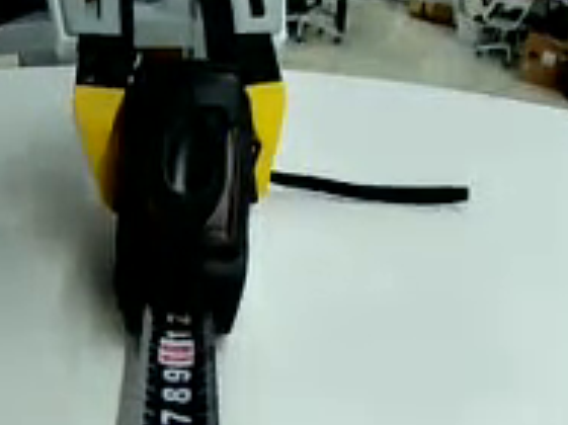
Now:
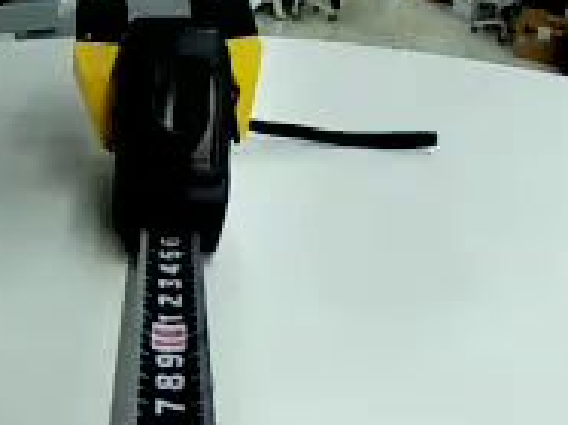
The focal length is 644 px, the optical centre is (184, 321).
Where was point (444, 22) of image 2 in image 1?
[449, 46]
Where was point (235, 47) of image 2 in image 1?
[256, 95]
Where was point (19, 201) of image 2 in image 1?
[16, 257]
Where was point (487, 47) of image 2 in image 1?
[491, 71]
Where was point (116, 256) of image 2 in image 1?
[123, 329]
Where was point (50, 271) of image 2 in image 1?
[48, 346]
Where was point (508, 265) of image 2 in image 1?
[547, 338]
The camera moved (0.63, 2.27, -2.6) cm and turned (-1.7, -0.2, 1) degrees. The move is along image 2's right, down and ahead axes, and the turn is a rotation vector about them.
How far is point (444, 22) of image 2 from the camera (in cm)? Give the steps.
In image 1: (449, 46)
Lens distortion: too large to triangulate
Depth by eye ≈ 436.5 cm
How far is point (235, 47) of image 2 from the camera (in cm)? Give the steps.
In image 1: (256, 95)
Lens distortion: too large to triangulate
Depth by eye ≈ 27.2 cm
